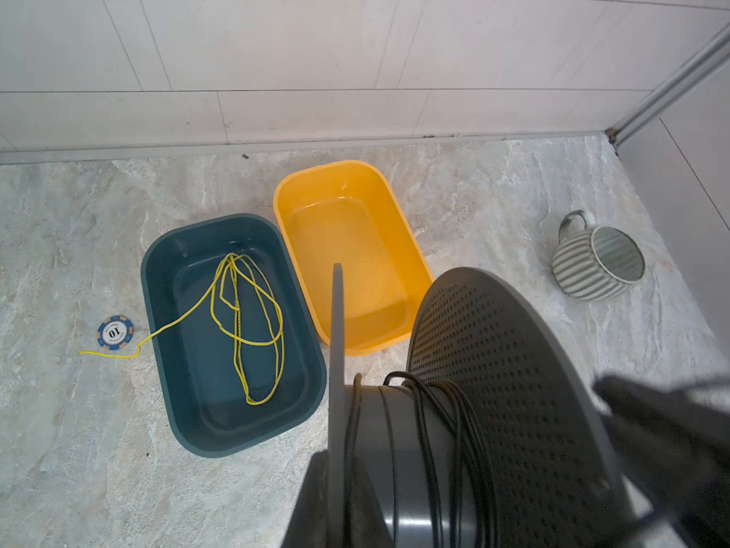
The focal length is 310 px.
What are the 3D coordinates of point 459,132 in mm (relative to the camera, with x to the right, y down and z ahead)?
(175, -251, 627)

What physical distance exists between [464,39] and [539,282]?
355 millimetres

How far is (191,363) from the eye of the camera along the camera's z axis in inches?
13.61

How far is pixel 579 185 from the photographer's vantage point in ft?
2.06

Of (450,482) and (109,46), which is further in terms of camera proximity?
(109,46)

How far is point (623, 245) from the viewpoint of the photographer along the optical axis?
49.7 centimetres

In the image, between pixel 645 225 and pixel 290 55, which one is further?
pixel 645 225

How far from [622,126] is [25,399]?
1.08 metres

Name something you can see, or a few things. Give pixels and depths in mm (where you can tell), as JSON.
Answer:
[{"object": "thin black flexible cable", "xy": [457, 427]}, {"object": "orange-yellow rectangular plastic bin", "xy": [300, 238], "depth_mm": 444}, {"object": "marble-patterned worktop", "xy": [26, 427], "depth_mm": 286}, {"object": "dark teal rectangular plastic bin", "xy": [147, 289], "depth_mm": 309}, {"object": "looped yellow-green cord", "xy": [255, 398]}, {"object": "striped grey ceramic mug", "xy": [571, 271], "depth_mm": 488}]

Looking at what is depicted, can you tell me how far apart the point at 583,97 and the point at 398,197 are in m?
0.41

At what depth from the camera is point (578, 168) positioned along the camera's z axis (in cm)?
64.3

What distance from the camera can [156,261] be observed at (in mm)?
334

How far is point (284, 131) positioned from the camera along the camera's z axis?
1.694 ft

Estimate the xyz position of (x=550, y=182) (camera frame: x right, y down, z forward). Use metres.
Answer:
(0.334, -0.153, 0.612)

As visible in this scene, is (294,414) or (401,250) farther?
(401,250)

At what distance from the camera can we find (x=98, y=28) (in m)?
0.33

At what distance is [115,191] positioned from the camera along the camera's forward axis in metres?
0.41

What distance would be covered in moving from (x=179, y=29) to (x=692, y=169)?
0.86 metres
